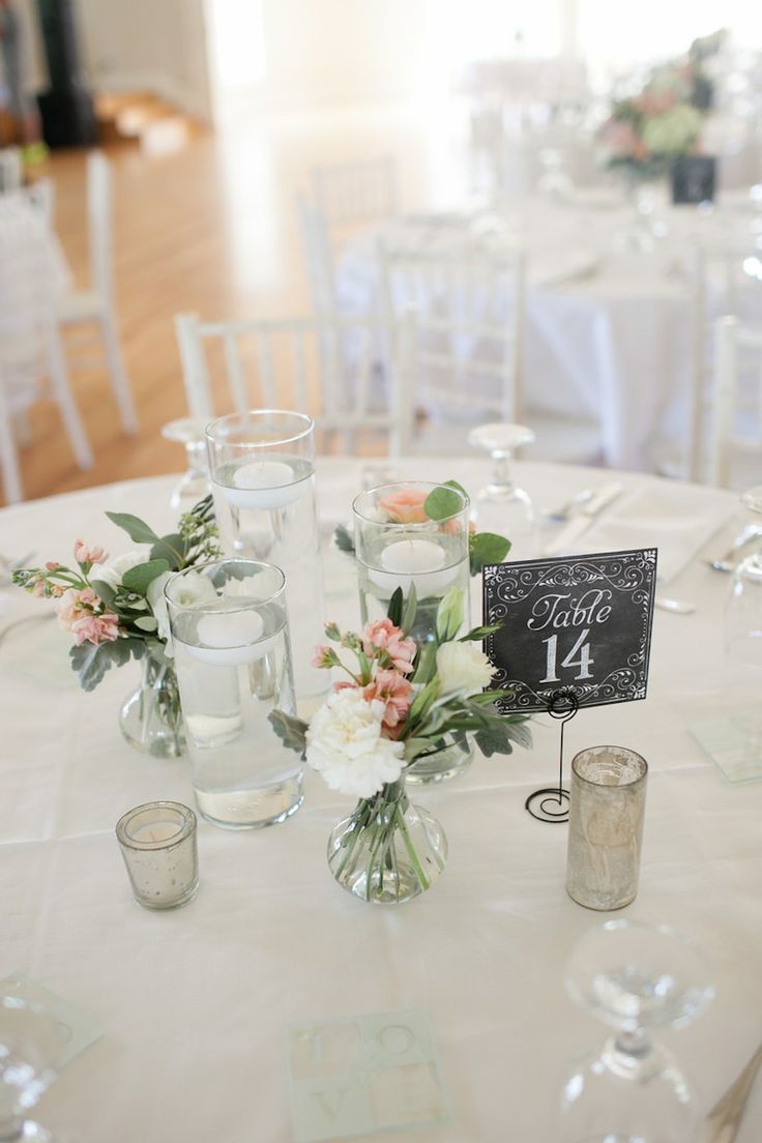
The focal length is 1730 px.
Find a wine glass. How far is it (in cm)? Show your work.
Position in the image: (504, 492)
Edges: (494, 423), (518, 559)
Span in the image = sqrt((518 - 494)^2 + (559 - 423)^2) = 138 px
Real span ≈ 13.4 cm
Distance from the camera = focal length * real span / span in the image = 1730 * 13.4 / 138 = 168.0 cm
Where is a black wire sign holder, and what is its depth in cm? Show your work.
Position in the image: (555, 794)
Edges: (547, 821), (566, 687)
Span in the image = sqrt((566 - 547)^2 + (821 - 687)^2) = 135 px
Real span ≈ 10.7 cm
Distance from the camera = focal length * real span / span in the image = 1730 * 10.7 / 135 = 137.1 cm
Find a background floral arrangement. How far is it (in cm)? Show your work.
Position in the image: (122, 591)
Edges: (69, 650), (211, 518)
Span in the image = sqrt((211 - 69)^2 + (650 - 518)^2) = 194 px
Real span ≈ 15.2 cm
Distance from the camera = focal length * real span / span in the image = 1730 * 15.2 / 194 = 135.5 cm
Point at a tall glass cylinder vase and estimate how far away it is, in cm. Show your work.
Position in the image: (273, 515)
Edges: (248, 414), (319, 695)
Span in the image = sqrt((319 - 248)^2 + (695 - 414)^2) = 290 px
Real span ≈ 24.5 cm
Distance from the camera = focal length * real span / span in the image = 1730 * 24.5 / 290 = 146.2 cm
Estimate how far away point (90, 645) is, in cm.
135.0
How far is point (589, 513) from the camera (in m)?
1.809
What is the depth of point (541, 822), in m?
1.355
